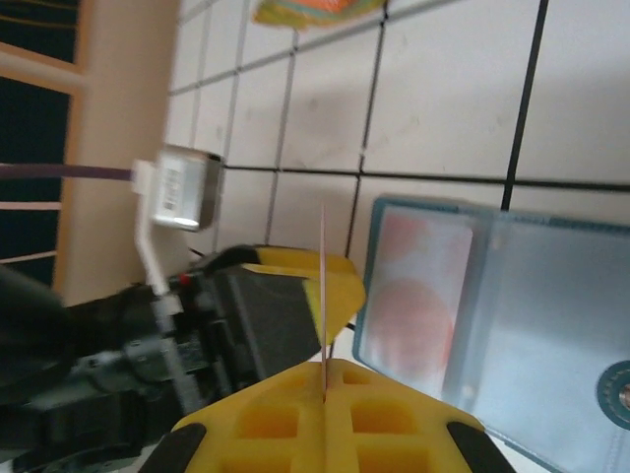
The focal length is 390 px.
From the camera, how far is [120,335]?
0.656ft

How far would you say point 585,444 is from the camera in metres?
0.150

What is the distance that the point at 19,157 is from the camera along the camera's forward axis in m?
0.534

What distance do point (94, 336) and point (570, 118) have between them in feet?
0.821

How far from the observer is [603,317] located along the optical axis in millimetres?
147

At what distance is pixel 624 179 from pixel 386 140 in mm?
126

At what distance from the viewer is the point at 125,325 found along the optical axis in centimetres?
20.1

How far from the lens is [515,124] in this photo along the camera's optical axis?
0.182 metres

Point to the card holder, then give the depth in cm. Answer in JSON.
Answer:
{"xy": [472, 297], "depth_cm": 18.6}

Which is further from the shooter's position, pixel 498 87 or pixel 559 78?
pixel 498 87

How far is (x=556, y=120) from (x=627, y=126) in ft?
0.085

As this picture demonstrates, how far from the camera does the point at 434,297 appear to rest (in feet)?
0.665

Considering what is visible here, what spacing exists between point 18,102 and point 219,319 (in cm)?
54.0

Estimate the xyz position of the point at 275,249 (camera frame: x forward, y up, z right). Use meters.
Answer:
(0.244, -0.006, -0.025)

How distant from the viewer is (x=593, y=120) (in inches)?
6.21

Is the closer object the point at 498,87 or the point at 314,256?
the point at 498,87

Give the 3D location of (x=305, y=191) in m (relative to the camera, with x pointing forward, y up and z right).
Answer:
(0.301, 0.038, -0.007)

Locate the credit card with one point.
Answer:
(323, 286)

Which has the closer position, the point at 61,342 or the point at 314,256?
the point at 61,342
